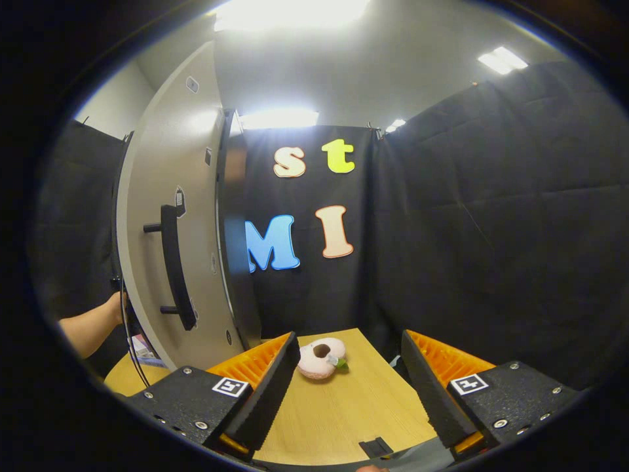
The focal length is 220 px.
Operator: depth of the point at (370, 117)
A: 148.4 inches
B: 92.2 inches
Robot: B: 92.2 inches
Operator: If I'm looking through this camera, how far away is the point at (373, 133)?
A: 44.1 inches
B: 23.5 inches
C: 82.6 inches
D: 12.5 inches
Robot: A: 44.1 inches
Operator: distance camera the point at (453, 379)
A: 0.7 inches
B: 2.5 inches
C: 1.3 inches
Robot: B: 2.5 inches
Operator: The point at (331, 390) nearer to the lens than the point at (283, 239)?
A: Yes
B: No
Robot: A: Yes
